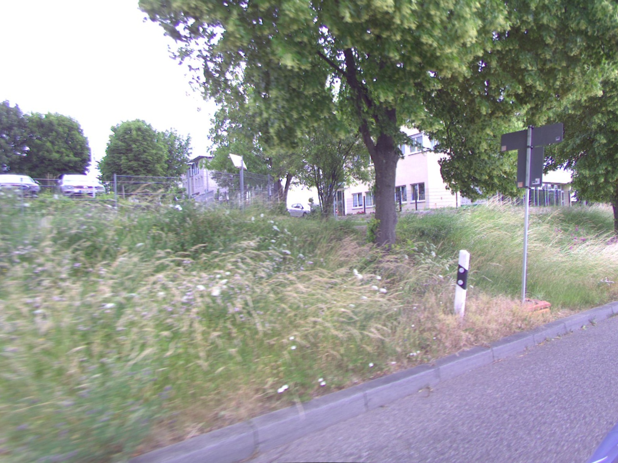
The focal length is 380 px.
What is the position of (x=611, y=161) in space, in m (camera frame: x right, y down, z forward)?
(11.03, -2.47, 13.46)

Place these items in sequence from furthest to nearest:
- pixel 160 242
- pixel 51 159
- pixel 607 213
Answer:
pixel 51 159, pixel 607 213, pixel 160 242

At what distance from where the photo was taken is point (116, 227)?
687 centimetres

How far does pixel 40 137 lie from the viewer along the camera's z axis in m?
46.4

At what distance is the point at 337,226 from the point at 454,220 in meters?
3.82

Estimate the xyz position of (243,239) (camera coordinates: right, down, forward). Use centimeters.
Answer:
(-111, 14, 662)

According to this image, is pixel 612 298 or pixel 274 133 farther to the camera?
pixel 612 298

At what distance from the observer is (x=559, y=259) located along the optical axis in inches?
340

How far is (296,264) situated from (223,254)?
140cm

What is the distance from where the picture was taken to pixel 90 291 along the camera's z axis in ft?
13.7

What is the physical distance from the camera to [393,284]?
6829 mm

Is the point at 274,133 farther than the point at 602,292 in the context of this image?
No

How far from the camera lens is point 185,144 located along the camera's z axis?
164 ft

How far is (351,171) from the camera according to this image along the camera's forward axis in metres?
16.4

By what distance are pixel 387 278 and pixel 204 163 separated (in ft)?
56.4

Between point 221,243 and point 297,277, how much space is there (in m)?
1.36

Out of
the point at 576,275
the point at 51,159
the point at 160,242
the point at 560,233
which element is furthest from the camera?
the point at 51,159

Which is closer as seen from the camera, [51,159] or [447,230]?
[447,230]

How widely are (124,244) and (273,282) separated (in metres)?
2.44

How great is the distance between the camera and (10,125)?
45.1 meters

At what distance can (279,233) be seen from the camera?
8418 millimetres

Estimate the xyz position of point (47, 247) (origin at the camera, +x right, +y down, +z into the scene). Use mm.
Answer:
(-3300, 189, 5003)

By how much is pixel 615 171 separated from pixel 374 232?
1158cm
